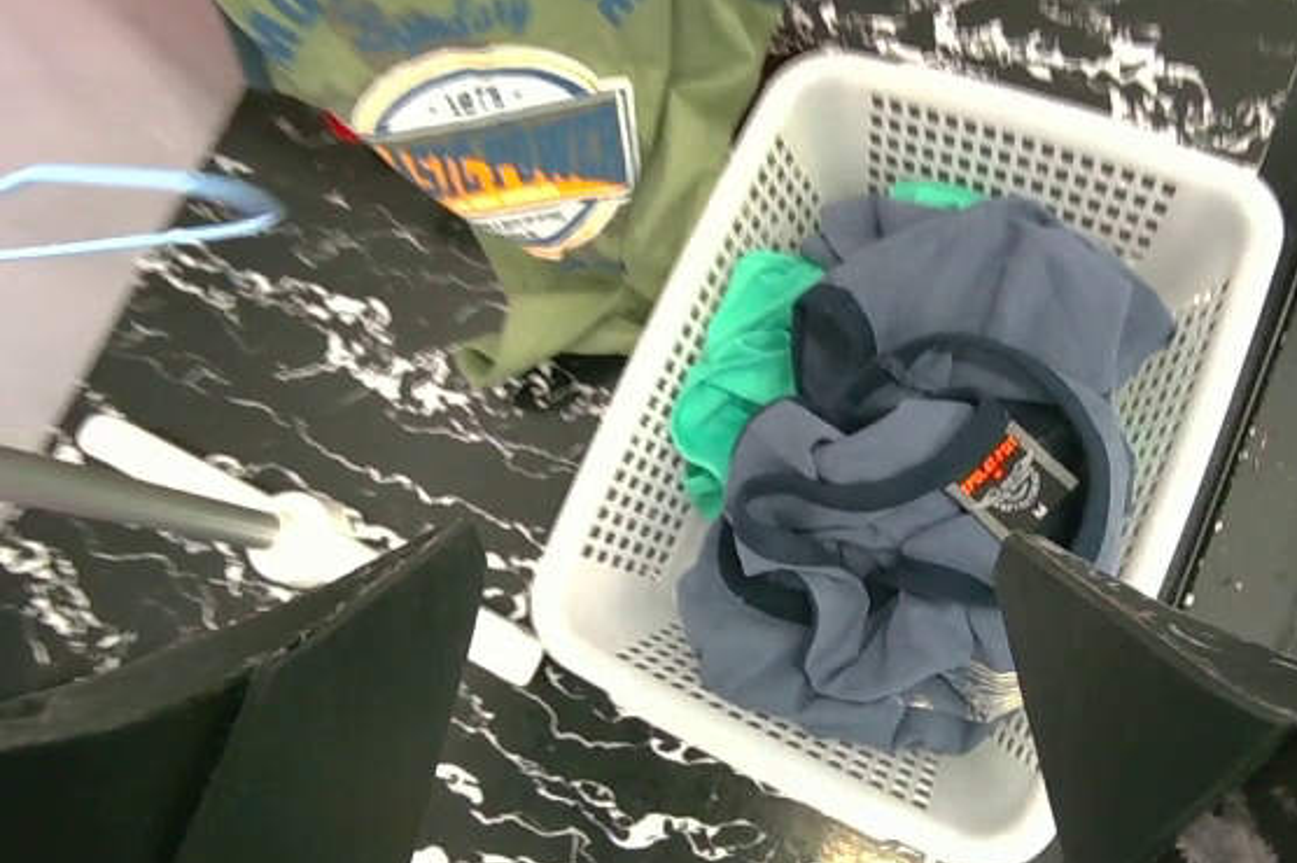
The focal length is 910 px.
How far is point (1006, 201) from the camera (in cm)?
43.7
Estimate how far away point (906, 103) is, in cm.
47.6
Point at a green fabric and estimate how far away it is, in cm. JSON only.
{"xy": [742, 367], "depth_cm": 48.2}
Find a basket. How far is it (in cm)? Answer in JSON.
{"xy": [843, 127], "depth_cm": 50.8}
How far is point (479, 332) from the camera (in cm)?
60.8
